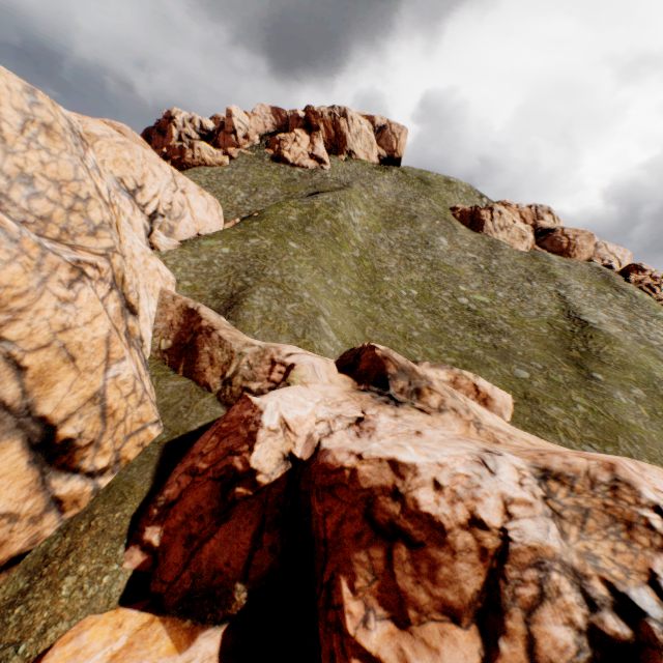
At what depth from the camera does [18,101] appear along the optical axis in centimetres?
1038

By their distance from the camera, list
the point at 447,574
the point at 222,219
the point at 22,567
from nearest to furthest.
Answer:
1. the point at 447,574
2. the point at 22,567
3. the point at 222,219

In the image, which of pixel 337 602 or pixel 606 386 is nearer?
pixel 337 602

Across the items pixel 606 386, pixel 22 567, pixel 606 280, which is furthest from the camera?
pixel 606 280

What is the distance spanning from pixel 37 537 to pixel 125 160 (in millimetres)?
23766

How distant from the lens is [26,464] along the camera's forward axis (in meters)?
10.2

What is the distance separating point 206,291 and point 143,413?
12.8 m

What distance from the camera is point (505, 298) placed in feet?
131

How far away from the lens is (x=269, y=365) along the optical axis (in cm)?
1906

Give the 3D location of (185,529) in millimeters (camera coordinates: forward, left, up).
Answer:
(11539, 5066, -6905)

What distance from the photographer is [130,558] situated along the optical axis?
11.2 meters

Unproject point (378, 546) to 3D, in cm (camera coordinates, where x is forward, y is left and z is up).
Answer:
(914, -130, -593)

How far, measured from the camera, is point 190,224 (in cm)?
3316

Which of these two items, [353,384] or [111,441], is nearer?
[111,441]

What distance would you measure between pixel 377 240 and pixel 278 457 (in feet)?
127

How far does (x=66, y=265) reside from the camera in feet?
34.2

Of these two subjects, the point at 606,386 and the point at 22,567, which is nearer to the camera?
the point at 22,567

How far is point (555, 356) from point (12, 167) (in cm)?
3611

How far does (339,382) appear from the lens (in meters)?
20.2

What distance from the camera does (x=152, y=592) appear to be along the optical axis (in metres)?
10.7

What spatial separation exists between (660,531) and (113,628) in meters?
15.5

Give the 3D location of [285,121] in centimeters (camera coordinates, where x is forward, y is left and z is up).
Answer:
(7931, 1103, 5019)

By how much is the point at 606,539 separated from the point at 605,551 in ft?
1.18
